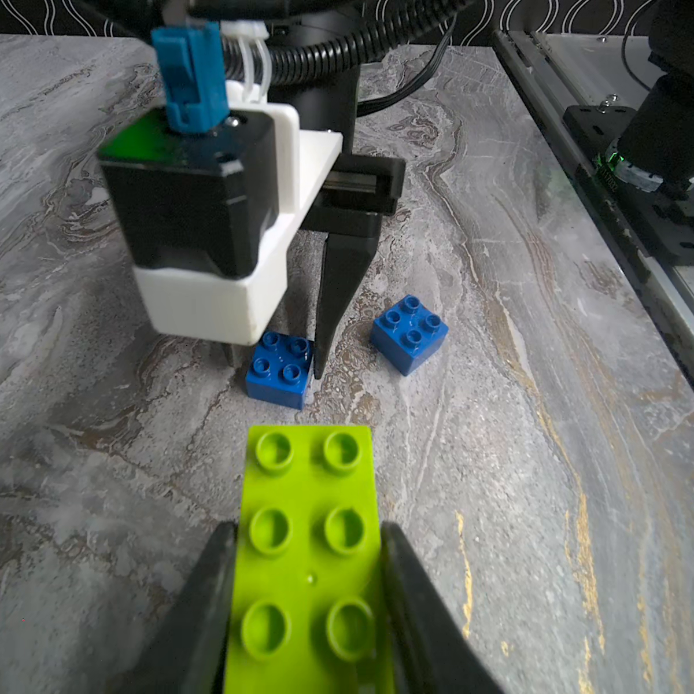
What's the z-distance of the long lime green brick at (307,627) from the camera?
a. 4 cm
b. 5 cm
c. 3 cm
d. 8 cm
d. 8 cm
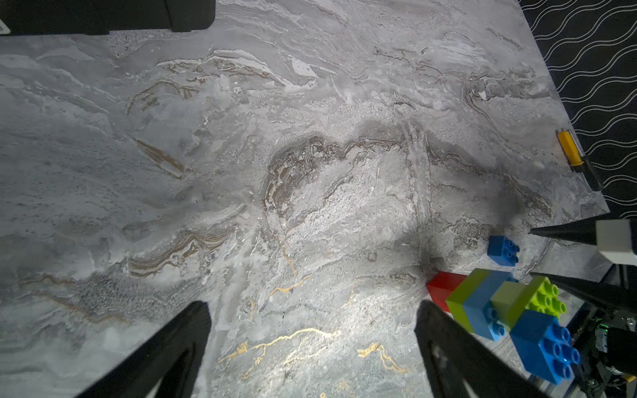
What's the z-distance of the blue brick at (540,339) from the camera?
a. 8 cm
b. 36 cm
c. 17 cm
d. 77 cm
c. 17 cm
